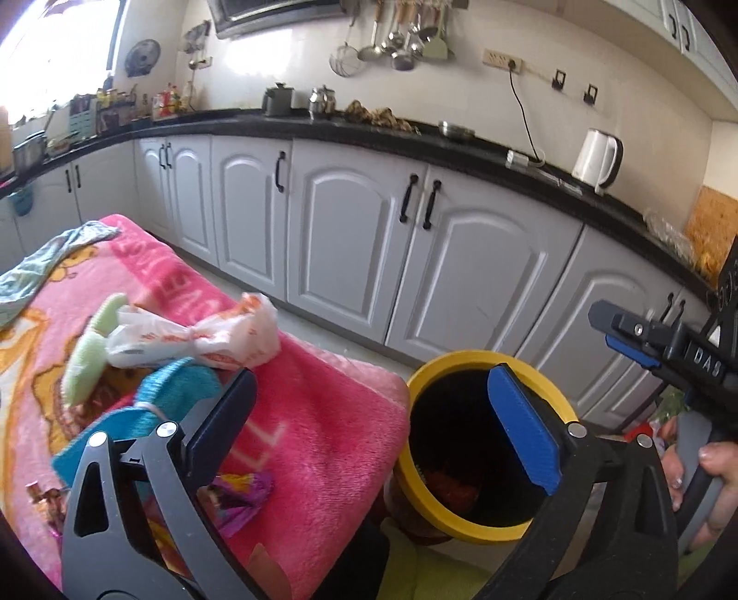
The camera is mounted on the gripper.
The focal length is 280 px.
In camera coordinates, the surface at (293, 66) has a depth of 107 cm.
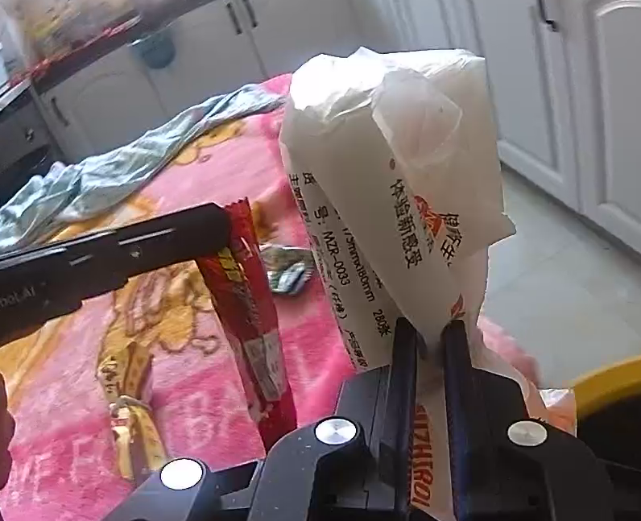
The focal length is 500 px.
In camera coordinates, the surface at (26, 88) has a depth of 152 cm.
